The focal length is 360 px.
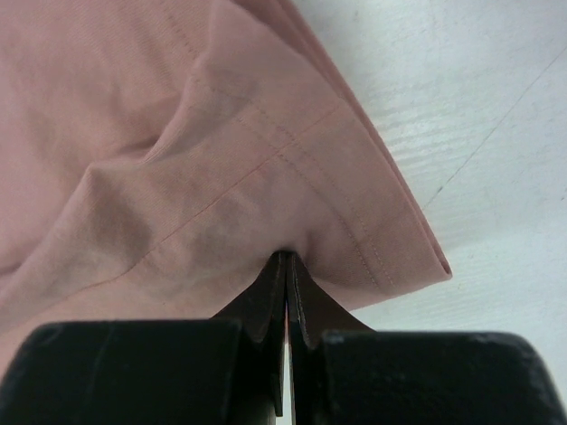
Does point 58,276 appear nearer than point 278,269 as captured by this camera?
No

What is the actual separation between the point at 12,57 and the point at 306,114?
0.314 feet

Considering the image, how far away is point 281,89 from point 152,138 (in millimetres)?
49

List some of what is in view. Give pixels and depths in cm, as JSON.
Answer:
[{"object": "cloth", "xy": [174, 157], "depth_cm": 12.8}]

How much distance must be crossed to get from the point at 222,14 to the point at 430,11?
0.063 m

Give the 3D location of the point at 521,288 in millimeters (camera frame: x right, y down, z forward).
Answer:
(105, 33, 153)

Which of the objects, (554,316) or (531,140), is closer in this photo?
(531,140)

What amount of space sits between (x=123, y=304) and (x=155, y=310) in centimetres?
1.4

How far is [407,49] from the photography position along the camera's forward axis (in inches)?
4.39

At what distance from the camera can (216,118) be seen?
12.2 centimetres

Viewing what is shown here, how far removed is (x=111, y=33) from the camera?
0.369ft

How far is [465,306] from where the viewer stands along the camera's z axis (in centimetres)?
15.9

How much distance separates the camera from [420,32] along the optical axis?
0.109 meters

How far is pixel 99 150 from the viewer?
0.426 ft

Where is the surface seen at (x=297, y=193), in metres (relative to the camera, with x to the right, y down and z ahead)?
(0.005, -0.007, 0.134)

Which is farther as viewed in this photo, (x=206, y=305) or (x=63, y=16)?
(x=206, y=305)

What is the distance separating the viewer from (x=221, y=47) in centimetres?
11.1

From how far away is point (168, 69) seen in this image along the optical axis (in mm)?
117
